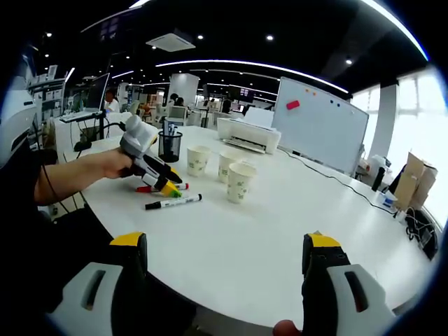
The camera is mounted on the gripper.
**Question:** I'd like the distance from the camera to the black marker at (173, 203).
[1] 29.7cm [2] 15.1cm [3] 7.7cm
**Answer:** 1

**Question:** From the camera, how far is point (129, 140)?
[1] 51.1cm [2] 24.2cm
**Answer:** 2

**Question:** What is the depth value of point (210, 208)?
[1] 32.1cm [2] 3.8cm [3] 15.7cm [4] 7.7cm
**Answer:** 1

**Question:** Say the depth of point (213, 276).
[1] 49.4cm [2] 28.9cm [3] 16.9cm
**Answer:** 3

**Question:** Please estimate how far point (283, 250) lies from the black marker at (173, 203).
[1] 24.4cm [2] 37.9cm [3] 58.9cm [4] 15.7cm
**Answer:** 1

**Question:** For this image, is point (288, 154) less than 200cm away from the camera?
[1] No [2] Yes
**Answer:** 2

